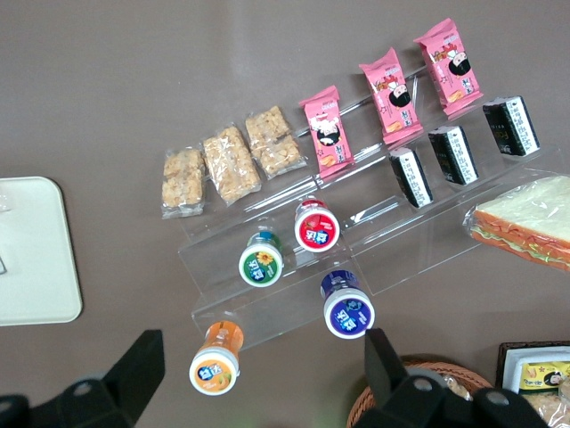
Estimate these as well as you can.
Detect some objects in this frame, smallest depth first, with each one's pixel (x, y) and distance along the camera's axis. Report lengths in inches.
- wrapped sandwich: [531, 221], 15.2 in
- orange gum bottle: [214, 369], 15.3 in
- pink snack packet: [443, 50], 18.8 in
- pink snack packet: [321, 111], 19.4 in
- pink snack packet: [399, 120], 19.5 in
- clear acrylic stepped stand: [386, 242], 23.6 in
- white tray: [39, 283], 24.1 in
- white tray: [515, 360], 24.3 in
- yellow snack packet: [539, 376], 24.3 in

